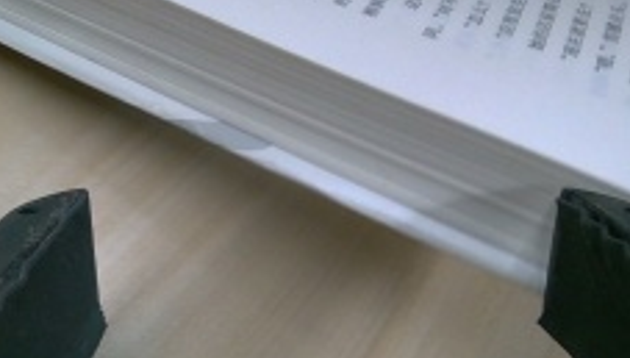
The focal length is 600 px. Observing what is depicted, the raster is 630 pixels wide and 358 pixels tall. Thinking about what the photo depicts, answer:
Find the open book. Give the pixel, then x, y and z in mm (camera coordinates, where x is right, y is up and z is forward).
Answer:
[342, 4], at (5, 35, 120)

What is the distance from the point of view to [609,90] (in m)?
0.115

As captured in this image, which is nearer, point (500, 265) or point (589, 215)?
point (589, 215)

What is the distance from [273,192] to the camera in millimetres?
155

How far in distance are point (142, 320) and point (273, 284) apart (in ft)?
0.104

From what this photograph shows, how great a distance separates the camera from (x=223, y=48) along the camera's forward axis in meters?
0.115

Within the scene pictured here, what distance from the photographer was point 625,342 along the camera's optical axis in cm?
7.8

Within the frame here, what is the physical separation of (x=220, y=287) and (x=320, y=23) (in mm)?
63

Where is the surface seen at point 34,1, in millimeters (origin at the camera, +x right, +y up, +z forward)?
(-62, 39, 128)

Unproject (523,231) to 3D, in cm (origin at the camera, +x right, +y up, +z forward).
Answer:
(3.3, -0.9, 10.0)

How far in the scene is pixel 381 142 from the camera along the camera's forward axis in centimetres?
11.4

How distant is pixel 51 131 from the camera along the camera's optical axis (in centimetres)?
14.0

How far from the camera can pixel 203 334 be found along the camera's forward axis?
0.426 feet

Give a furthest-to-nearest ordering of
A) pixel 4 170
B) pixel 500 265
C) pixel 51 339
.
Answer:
pixel 4 170 → pixel 500 265 → pixel 51 339

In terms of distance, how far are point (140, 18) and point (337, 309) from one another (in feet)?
0.262

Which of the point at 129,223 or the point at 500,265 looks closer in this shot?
the point at 500,265

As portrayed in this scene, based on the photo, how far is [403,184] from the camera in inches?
4.61

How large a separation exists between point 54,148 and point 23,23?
29 mm
